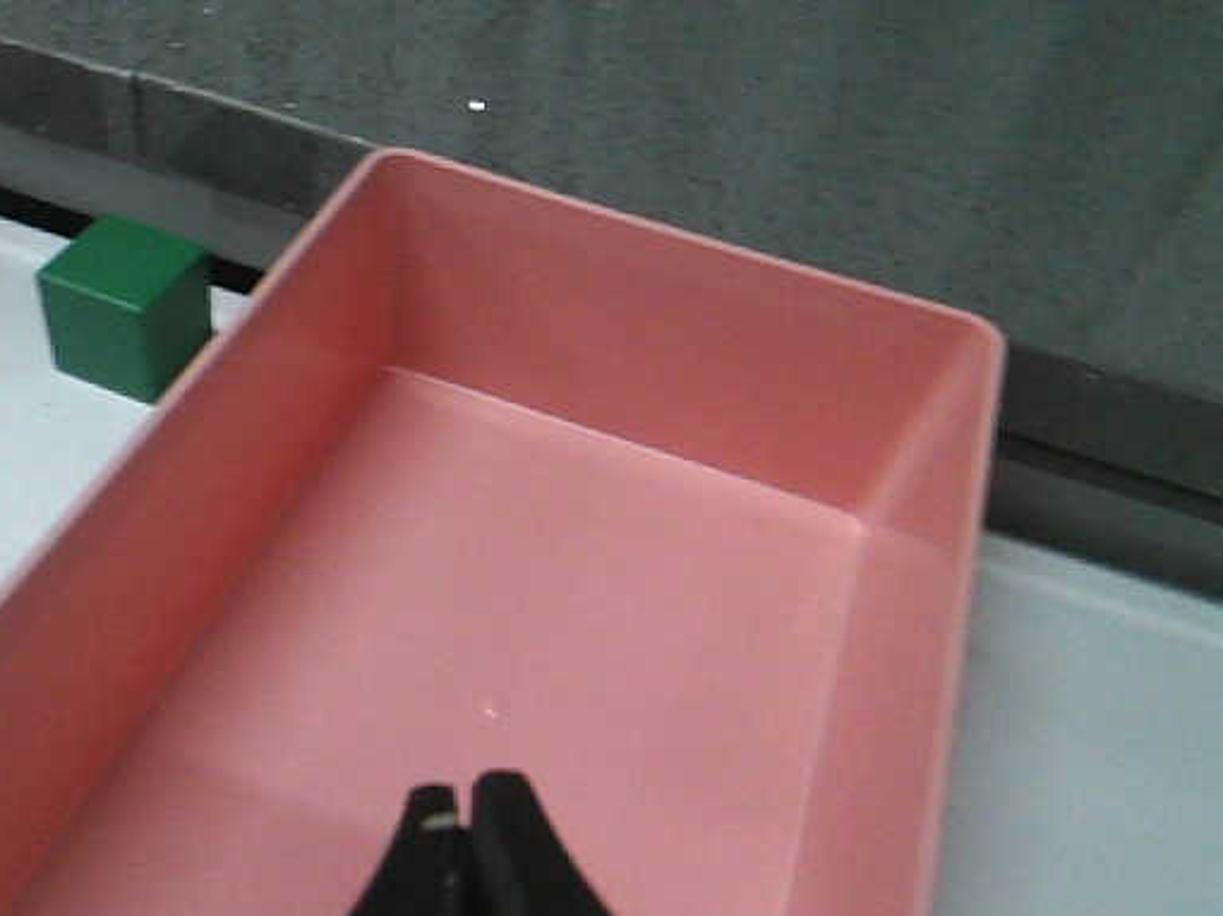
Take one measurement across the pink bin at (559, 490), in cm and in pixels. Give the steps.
Actual size ≈ 24.8 cm
Edge pixels: (10, 586), (952, 708)
Apparent size = √((952 − 10)² + (708 − 586)²) = 950 px
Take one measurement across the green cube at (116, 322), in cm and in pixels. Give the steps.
Actual size ≈ 6.8 cm
Edge pixels: (93, 383), (152, 228)
Apparent size = √((152 − 93)² + (383 − 228)²) = 166 px
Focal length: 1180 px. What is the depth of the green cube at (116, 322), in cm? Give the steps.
Distance from the camera = focal length × actual size ÷ apparent size = 1180 × 6.8 ÷ 166 = 48.3 cm
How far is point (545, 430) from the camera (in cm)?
49.7
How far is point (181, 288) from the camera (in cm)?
47.7
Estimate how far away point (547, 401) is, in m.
0.50
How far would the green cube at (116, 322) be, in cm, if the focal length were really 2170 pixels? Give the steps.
Distance from the camera = focal length × actual size ÷ apparent size = 2170 × 6.8 ÷ 166 = 88.9 cm
